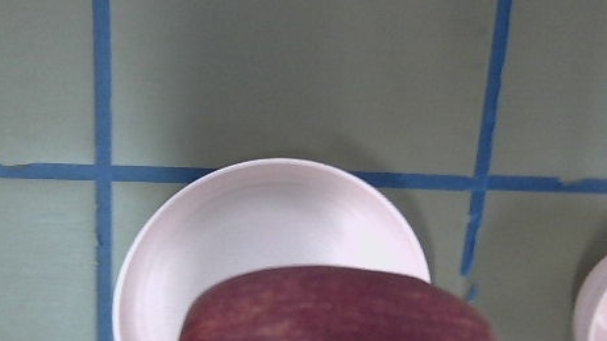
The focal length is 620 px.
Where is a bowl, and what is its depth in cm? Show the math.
Location: (261, 213)
Endpoints: (113, 320), (384, 197)
Size in pixels = sqrt((384 - 113)**2 + (320 - 197)**2) = 298 px
True size ~ 17.8 cm
Distance = focal length * true size / size in pixels = 620 * 17.8 / 298 = 37.0 cm
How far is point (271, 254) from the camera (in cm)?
39.5
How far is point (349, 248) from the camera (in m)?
0.40
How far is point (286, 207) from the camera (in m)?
0.39
